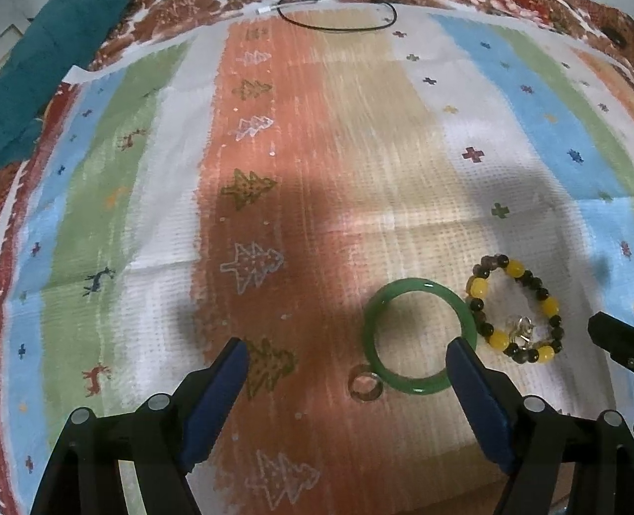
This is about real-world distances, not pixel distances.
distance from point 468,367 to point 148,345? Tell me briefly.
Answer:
Approximately 19.4 cm.
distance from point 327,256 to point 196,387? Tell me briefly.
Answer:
Approximately 13.2 cm.
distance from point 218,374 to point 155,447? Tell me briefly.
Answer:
Approximately 3.7 cm.
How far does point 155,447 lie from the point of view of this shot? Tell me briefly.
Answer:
5.7 cm, roughly.
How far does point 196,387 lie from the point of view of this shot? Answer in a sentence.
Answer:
Point 196,387 sits about 8.4 cm away.
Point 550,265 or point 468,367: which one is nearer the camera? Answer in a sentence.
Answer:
I'd say point 468,367.
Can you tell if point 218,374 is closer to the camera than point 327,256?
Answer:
Yes.
